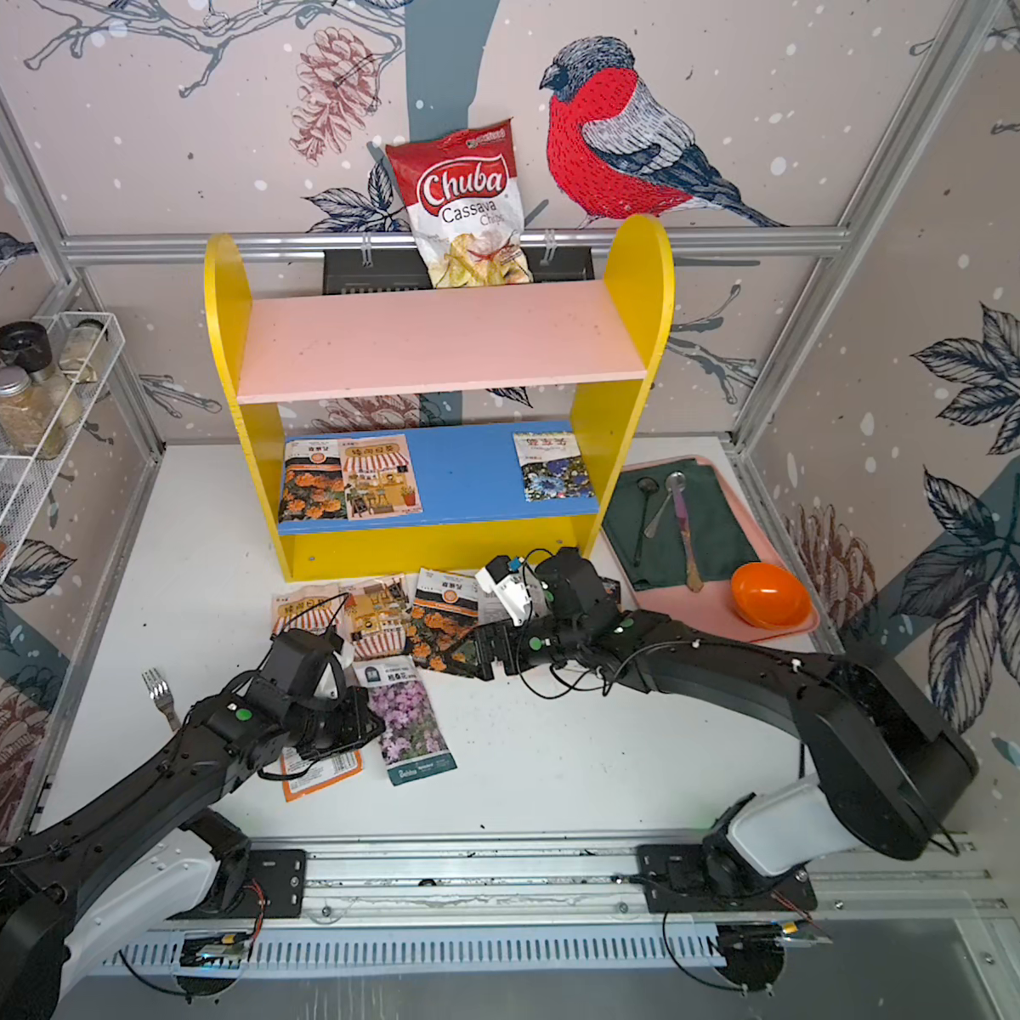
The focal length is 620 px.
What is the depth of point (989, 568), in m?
0.742
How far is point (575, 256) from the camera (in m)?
0.931
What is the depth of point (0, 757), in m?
0.829
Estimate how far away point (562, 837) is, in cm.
80.0
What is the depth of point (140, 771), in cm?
52.7
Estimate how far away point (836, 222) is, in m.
0.945
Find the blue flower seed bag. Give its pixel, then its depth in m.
(554, 467), 0.996 m
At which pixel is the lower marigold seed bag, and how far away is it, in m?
(314, 473), 0.990 m
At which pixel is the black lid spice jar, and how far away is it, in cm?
(26, 346), 73.9 cm
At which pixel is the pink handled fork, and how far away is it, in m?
(159, 690), 0.906 m
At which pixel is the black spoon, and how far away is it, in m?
(648, 486), 1.141 m
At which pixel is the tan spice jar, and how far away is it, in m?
(21, 405), 0.722 m
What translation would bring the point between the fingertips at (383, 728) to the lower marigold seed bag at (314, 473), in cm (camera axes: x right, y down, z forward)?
-12.1, -34.2, 17.3
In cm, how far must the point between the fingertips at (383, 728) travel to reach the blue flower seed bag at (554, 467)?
47.6
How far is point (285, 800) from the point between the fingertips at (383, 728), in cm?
16.0
